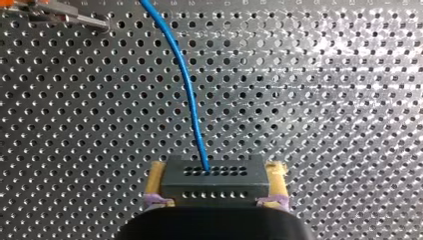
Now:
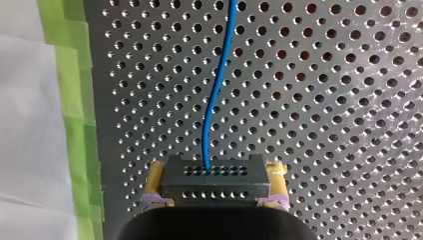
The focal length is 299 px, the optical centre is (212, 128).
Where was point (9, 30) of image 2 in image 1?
out of view
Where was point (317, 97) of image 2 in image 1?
hidden
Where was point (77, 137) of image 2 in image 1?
out of view
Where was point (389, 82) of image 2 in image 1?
hidden
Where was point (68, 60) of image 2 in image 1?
out of view
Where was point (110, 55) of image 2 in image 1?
out of view
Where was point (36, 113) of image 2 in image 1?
out of view
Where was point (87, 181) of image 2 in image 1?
out of view
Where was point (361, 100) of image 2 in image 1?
hidden
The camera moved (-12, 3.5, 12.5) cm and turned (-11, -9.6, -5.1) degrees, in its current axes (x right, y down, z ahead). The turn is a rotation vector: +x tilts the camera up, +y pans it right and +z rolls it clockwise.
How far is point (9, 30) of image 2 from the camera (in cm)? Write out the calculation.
Same point in image 1: out of view, so can't triangulate
Estimated depth ≈ 29.9 cm
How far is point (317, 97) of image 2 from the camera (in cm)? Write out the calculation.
Same point in image 1: hidden, so can't triangulate
Estimated depth ≈ 29.1 cm
